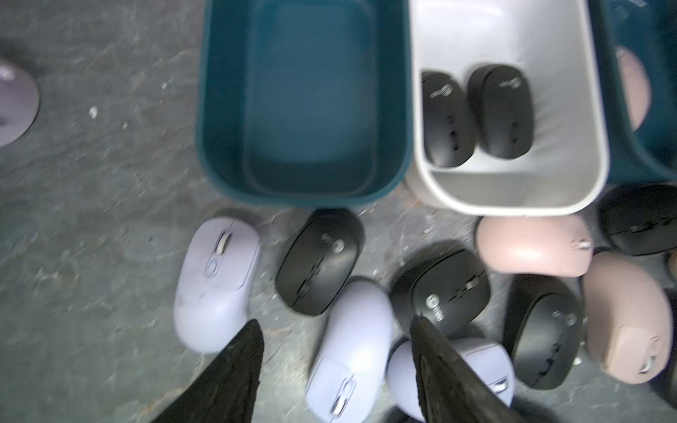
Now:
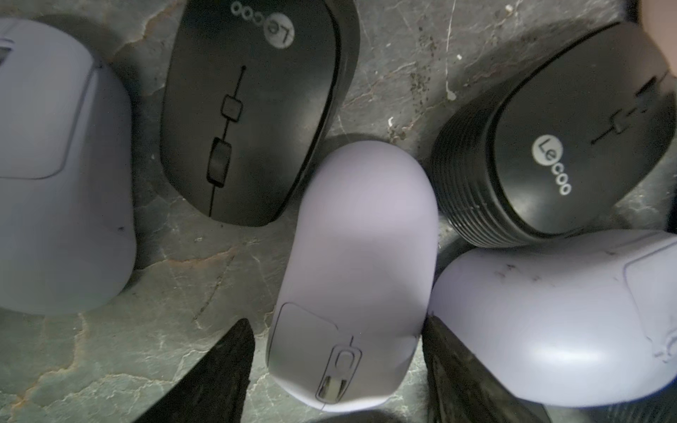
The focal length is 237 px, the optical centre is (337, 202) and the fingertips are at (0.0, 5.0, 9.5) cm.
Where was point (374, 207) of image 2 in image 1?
[366, 315]
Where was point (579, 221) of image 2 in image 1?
[448, 332]
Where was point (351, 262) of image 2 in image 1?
[355, 339]
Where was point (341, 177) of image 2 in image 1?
[353, 300]
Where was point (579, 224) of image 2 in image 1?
[448, 333]
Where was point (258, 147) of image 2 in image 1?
[321, 285]
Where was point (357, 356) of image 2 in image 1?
[354, 385]
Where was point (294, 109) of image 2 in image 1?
[338, 272]
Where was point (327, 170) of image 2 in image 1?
[347, 295]
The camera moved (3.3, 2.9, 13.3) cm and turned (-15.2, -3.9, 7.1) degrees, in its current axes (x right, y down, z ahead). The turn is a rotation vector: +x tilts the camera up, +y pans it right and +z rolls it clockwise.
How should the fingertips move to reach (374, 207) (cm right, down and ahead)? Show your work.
In image 1: (366, 315)
Lens distortion: small, but non-square pixels can throw off triangulation
Depth ≈ 8.2 cm
Right of the camera = (x - centre x) × depth / focal length = (374 - 337) × 8.2 / 237 = 1.3 cm
Down from the camera = (y - centre y) × depth / focal length = (207 - 202) × 8.2 / 237 = 0.2 cm
Offset = (right, down, depth) - fingertips = (1.3, 0.2, 8.2) - (0.0, 5.0, 9.5) = (1.3, -4.8, -1.3) cm
Would closing now pinch that exact spot? no
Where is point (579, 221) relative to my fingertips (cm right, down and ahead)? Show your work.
In image 1: (448, 332)
Lens distortion: small
Corrected for the turn = (448, 332) rotated by (15.2, 3.9, -7.1) degrees = (468, 248)
Parallax in x = 468 - 579 = -111 px
Pixels from centre = 468 - 337 = 131 px
Depth = (focal length × move right - pixels from centre × move ahead) / parallax = (237 × 3.3 - 131 × 13.3) / (-111) = (782.1 - 1742.3) / (-111) = -960.2 / (-111) = 8.7 cm
Right of the camera = (x - centre x) × depth / focal length = (579 - 337) × 8.7 / 237 = 8.9 cm
Down from the camera = (y - centre y) × depth / focal length = (221 - 202) × 8.7 / 237 = 0.7 cm
Offset = (right, down, depth) - fingertips = (8.9, 0.7, 8.7) - (0.0, 5.0, 9.5) = (8.9, -4.3, -0.8) cm
Would closing now pinch that exact spot? no
